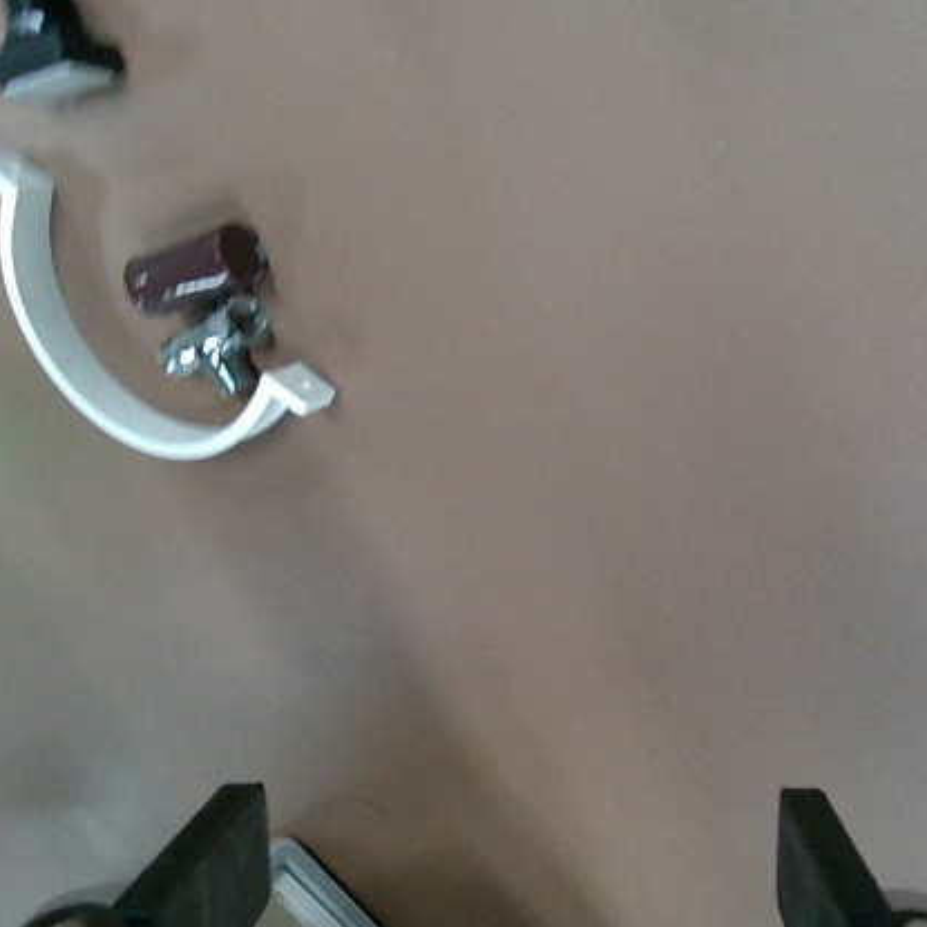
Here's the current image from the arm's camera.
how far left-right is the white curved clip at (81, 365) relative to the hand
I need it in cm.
Left: 24.9 centimetres

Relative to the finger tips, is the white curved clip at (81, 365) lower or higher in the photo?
Higher

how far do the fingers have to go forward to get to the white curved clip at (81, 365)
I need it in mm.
~295 millimetres

